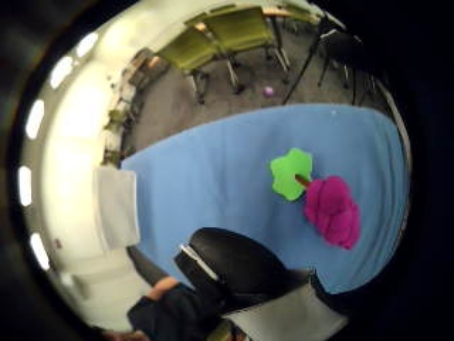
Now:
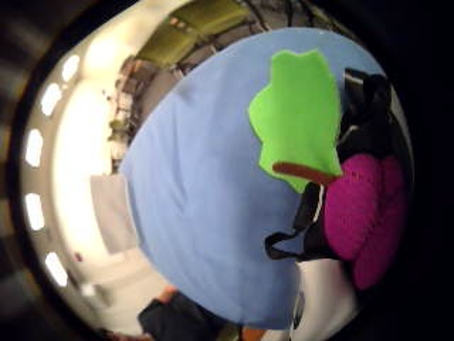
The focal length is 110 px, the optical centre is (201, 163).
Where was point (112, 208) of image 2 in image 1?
[119, 203]
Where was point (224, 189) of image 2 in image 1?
[253, 199]
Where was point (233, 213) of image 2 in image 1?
[256, 213]
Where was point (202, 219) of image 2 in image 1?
[232, 217]
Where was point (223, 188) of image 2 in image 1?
[252, 198]
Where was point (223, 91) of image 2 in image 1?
[262, 141]
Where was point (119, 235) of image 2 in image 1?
[121, 230]
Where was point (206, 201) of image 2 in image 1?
[239, 205]
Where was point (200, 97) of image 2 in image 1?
[245, 138]
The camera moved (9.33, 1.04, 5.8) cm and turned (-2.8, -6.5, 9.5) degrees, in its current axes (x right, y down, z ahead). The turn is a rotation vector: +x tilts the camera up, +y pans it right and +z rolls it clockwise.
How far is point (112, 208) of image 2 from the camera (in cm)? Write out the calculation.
In image 1: (119, 203)
Lens distortion: too large to triangulate
Depth by eye ≈ 33.1 cm
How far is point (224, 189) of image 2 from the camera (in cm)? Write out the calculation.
In image 1: (253, 199)
Lens distortion: too large to triangulate
Depth by eye ≈ 10.5 cm
